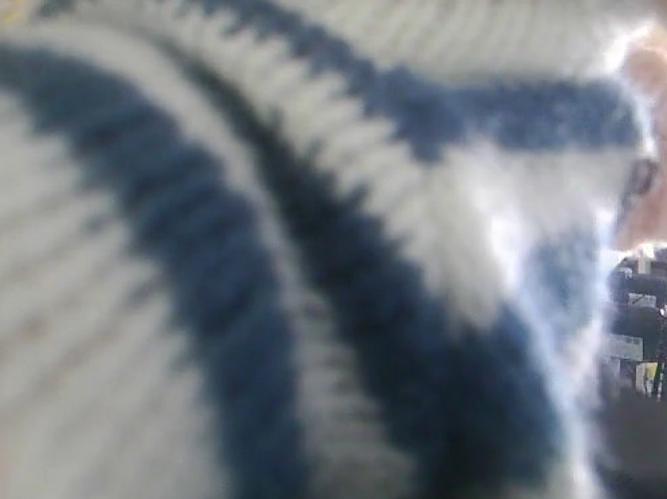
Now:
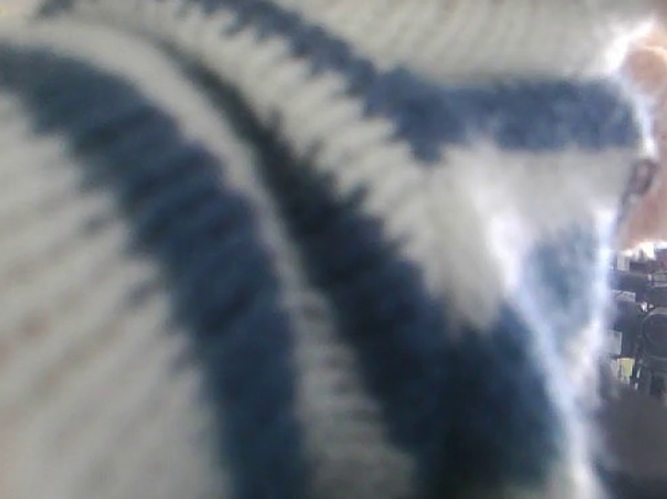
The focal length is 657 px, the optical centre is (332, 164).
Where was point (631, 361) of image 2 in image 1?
[654, 367]
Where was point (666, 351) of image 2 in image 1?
out of view
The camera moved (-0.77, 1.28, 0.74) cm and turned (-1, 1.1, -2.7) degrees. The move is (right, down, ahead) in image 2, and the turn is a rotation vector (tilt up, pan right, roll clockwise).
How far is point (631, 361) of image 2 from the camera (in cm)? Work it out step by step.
In image 1: (654, 367)
Lens distortion: small
Without the rotation = (654, 367) rotated by (1, -1.1, 2.7) degrees = (627, 367)
Disparity in y = 367 - 361 = 6 px, too small to triangulate
Depth by eye ~ 130.2 cm
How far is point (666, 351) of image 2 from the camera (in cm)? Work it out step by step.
In image 1: out of view, so can't triangulate
Depth by eye ~ 127.7 cm
